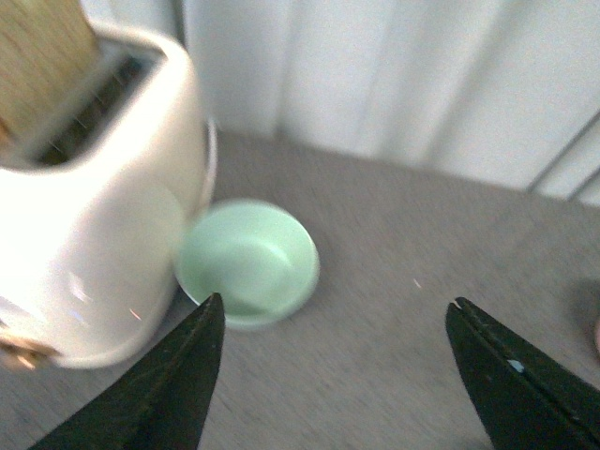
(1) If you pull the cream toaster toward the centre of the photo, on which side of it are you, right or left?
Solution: right
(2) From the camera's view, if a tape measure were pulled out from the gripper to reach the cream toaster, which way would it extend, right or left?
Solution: left
